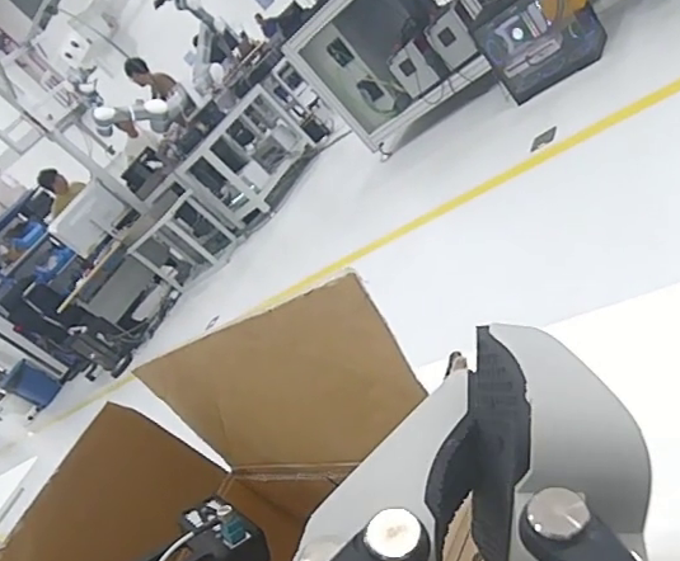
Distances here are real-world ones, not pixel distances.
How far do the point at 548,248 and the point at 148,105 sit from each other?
436.8 cm

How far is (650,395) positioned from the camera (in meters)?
0.45

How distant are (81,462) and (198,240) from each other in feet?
18.01

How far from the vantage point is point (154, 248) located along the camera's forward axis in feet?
19.82

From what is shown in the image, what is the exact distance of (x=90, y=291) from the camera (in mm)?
5743

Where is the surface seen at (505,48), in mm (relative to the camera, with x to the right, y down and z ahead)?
(747, -1073, 2902)

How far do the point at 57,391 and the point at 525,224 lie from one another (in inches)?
205.58

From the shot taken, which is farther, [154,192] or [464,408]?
[154,192]

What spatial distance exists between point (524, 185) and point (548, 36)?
858 millimetres

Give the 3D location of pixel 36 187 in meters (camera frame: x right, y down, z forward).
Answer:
(-2.674, -0.783, 6.289)

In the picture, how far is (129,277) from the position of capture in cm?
596.6

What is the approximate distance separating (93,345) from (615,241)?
195.70 inches

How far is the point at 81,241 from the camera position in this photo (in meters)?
5.91

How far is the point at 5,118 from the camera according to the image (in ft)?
21.46

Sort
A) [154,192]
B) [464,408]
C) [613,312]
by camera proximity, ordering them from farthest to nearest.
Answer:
[154,192] → [613,312] → [464,408]

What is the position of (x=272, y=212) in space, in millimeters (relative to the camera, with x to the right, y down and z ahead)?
(-564, -537, 5540)

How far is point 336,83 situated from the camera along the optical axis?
156.02 inches

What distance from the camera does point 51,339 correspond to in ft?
19.09

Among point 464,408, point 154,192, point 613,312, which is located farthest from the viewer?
point 154,192

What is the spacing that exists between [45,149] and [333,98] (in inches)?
142.16

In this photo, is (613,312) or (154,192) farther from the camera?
(154,192)

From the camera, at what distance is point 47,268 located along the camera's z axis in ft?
19.21
